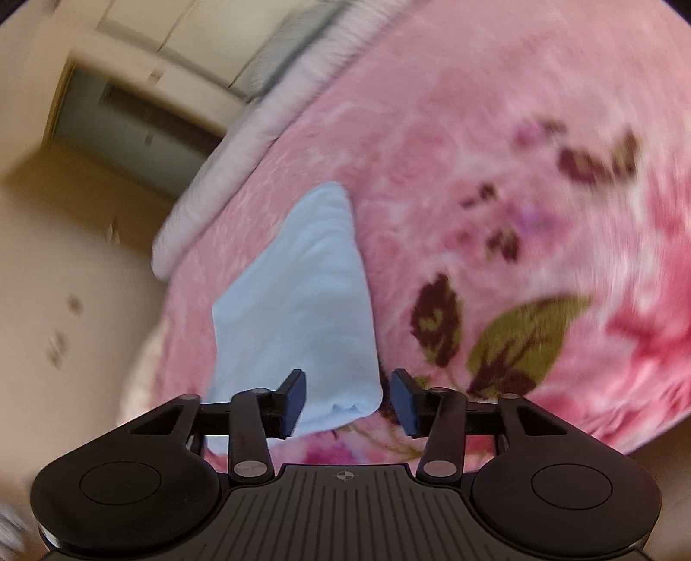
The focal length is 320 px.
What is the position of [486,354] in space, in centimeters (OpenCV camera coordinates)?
(8.4, 3.0, 17.3)

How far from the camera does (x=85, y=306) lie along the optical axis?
4.421 feet

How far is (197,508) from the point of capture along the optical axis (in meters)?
0.044

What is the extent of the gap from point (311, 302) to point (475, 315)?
0.124 m

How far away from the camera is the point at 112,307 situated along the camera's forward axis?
1.453 meters

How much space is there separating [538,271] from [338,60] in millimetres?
745

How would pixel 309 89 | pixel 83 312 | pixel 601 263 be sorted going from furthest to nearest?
pixel 83 312
pixel 309 89
pixel 601 263

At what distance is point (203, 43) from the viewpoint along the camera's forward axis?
149.0 centimetres

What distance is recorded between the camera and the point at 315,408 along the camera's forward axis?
195 millimetres

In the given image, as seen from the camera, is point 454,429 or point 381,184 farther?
point 381,184

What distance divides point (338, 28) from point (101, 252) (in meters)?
1.725

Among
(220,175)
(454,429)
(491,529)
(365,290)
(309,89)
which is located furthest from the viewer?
(220,175)

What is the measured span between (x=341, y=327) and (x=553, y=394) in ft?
0.470

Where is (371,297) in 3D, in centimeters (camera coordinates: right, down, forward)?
(2.5, -0.4, 26.1)

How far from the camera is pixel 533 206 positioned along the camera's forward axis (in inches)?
7.47

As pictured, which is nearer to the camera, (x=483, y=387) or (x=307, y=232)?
(x=483, y=387)

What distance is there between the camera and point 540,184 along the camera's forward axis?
190 mm

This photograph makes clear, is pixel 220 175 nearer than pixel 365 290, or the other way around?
pixel 365 290

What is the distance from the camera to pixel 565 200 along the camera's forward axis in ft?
0.561

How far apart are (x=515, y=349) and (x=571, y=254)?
0.068 meters

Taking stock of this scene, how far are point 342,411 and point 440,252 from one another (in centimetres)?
13.4

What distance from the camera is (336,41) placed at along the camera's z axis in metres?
0.604

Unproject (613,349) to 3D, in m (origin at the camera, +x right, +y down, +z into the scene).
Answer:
(0.139, 0.024, 0.120)
